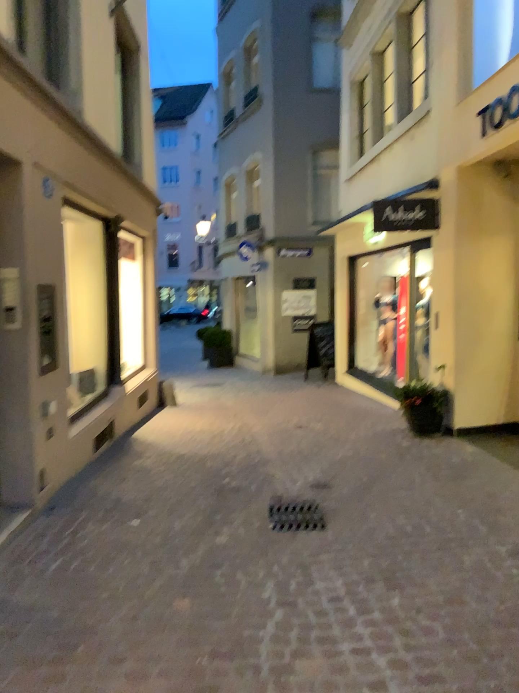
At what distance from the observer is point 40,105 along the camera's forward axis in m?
4.08

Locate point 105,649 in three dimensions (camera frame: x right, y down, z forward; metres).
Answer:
(-0.61, 1.25, 2.31)

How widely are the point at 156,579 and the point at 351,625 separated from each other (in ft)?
3.41

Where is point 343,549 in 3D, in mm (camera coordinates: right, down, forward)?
(502, 1243, 3391)

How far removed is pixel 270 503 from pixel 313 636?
1718mm

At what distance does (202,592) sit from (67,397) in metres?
2.28

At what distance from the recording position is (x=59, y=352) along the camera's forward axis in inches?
176

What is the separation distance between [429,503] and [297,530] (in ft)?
3.31

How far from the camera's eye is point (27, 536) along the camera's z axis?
3580 mm

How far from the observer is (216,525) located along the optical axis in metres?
3.76

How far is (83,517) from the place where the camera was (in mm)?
3844

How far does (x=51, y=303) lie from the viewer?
440cm

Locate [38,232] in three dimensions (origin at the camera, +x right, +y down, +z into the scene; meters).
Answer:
(-1.58, -0.76, 4.12)

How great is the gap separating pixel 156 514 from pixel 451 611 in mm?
2045

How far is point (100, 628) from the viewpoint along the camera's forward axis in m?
2.47

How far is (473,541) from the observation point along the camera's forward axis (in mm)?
3318

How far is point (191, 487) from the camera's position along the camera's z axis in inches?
176
